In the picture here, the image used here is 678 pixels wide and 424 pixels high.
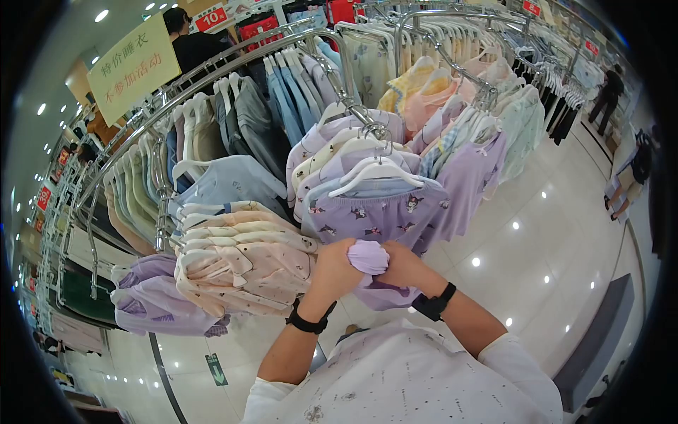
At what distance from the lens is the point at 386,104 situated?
2.139 feet

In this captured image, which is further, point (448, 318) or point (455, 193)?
point (455, 193)

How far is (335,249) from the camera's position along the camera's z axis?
35.1 centimetres

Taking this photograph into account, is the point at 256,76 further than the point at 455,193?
Yes

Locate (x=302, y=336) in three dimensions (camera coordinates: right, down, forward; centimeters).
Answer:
(-5.4, 22.1, 31.3)

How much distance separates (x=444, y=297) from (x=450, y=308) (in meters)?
0.025

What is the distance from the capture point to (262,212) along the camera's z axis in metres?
0.621

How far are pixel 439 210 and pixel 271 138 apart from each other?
72.1 centimetres

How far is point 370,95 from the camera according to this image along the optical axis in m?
0.884

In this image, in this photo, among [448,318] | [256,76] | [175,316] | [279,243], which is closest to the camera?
[448,318]

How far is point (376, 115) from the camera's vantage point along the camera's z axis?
585mm

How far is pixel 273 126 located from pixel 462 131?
2.368 ft

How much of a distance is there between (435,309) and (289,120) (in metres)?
0.643

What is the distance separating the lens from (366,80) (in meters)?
0.812

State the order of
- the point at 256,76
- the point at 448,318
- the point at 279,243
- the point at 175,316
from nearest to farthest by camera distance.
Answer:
1. the point at 448,318
2. the point at 279,243
3. the point at 175,316
4. the point at 256,76

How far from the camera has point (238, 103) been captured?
62.2cm

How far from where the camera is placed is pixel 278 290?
2.778ft

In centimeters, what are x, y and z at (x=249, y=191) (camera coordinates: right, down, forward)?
(-30.5, -4.1, 73.5)

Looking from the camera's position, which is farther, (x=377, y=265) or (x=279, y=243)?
(x=279, y=243)

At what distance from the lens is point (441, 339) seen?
0.389m

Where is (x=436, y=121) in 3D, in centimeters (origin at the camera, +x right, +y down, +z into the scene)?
(31.0, -25.0, 58.4)

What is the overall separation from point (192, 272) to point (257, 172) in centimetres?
38.2

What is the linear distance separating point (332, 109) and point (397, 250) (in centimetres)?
40.0
